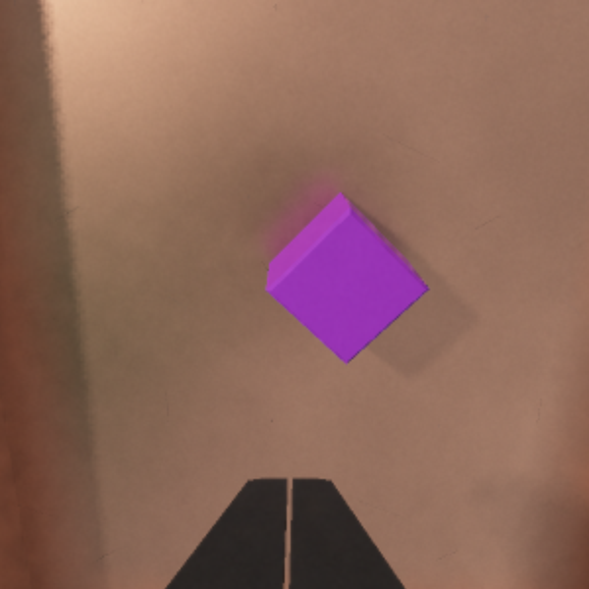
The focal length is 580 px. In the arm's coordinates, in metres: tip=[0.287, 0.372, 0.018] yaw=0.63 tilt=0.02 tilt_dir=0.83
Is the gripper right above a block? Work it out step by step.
Block: at (344, 279)
Spot straight below the gripper: (289, 326)
Gap right in the image ~ 0.012 m
Gap up in the image ~ 0.021 m
Image right, in the arm's axes = (cos(yaw), sin(yaw)) = (cos(0.63), sin(0.63)) = (0.808, 0.589)
Image up, in the arm's axes = (-sin(yaw), cos(yaw)) = (-0.589, 0.808)
Move = gap right * image right + gap up * image up = 0.012 * (0.808, 0.589) + 0.021 * (-0.589, 0.808) = (-0.003, 0.024) m
New position = tip + move = (0.287, 0.372) + (-0.003, 0.024) = (0.284, 0.396) m
Length of the move = sqrt((-0.003)**2 + 0.024**2) = 0.024 m
Lined up (within 0.02 m)? 0.024 >= 0.02, so no
